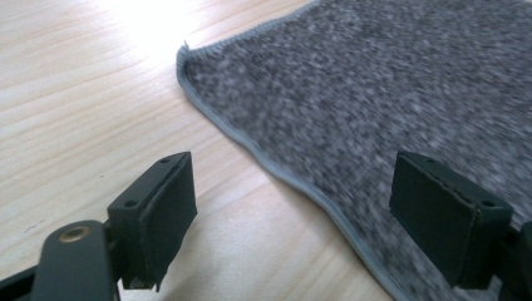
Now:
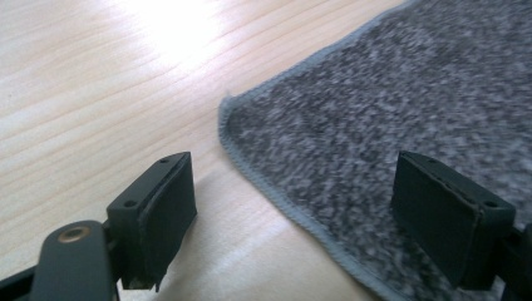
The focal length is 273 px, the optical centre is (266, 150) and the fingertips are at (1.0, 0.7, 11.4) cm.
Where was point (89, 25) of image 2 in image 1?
[62, 19]
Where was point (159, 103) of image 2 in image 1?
[127, 92]
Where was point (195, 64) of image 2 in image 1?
[162, 58]
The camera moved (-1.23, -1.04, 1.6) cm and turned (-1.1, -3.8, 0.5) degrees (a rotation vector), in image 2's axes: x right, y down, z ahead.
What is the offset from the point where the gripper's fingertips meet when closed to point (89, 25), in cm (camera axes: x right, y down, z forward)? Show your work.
Same point in image 1: (62, 19)
Lens distortion: small
Corrected for the turn = (62, 19) rotated by (1.1, 3.8, -0.5) degrees = (86, 20)
Disparity in y = 20 - 25 = -5 px, too small to triangulate
Estimated depth ~ 15.4 cm
Right of the camera = (x - centre x) * depth / focal length = (89 - 266) * 15.4 / 273 = -10.0 cm
Down from the camera = (y - centre y) * depth / focal length = (25 - 150) * 15.4 / 273 = -7.1 cm
Offset = (right, down, depth) - fingertips = (-10.0, -7.1, 15.4) - (1.0, 0.7, 11.4) = (-11.0, -7.8, 4.0) cm
If I closed now, would that point be between the fingertips? no
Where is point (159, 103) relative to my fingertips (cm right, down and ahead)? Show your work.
Same point in image 1: (127, 92)
Lens distortion: small
Corrected for the turn = (127, 92) rotated by (1.1, 3.8, -0.5) degrees = (148, 89)
Disparity in y = 89 - 103 = -14 px
Pixels from centre = 89 - 150 = -61 px
Depth = (focal length * move down - pixels from centre * move ahead) / disparity = (273 * (-1.04) - (-61) * 1.6) / (-14) = (-283.92 - (-97.6)) / (-14) = -186.32 / (-14) = 13.3 cm
Right of the camera = (x - centre x) * depth / focal length = (159 - 266) * 13.3 / 273 = -5.2 cm
Down from the camera = (y - centre y) * depth / focal length = (103 - 150) * 13.3 / 273 = -2.3 cm
Offset = (right, down, depth) - fingertips = (-5.2, -2.3, 13.3) - (1.0, 0.7, 11.4) = (-6.2, -3.0, 1.9) cm
If I closed now, would that point be between the fingertips? no
